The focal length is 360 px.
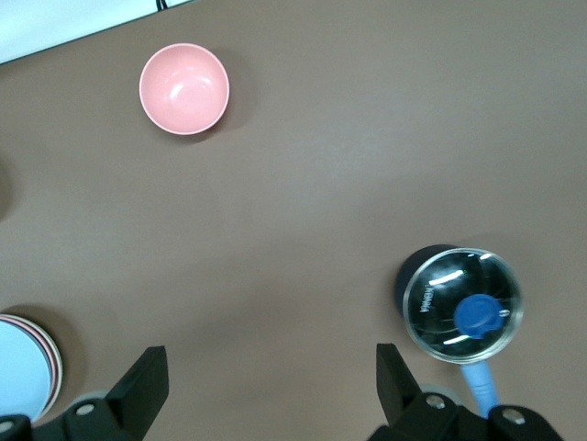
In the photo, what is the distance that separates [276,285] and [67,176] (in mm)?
396

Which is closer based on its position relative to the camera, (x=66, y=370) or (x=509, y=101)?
(x=509, y=101)

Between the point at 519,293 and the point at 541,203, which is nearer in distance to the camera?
the point at 519,293

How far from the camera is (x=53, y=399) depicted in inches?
23.19

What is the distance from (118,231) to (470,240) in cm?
59.0

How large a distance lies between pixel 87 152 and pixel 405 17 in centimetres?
56.5

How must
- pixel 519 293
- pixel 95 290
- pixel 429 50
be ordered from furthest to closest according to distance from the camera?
pixel 95 290
pixel 429 50
pixel 519 293

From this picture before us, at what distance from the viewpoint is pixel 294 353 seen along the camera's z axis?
1.990 feet

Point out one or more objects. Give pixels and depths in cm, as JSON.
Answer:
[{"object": "blue plate", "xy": [19, 372], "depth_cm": 59.1}]

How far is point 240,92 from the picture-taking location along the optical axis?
1.892 feet

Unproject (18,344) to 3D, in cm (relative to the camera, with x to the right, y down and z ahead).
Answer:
(-46.2, 20.5, 58.6)

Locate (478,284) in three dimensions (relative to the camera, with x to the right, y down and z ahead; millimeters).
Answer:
(263, 90, 509)

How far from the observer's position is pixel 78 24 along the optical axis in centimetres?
56.6

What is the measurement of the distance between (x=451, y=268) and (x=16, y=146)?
2.376 ft

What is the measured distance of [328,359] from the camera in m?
0.607

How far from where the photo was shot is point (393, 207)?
1.925ft

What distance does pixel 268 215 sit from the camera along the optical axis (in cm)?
59.1

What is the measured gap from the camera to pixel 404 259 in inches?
23.35
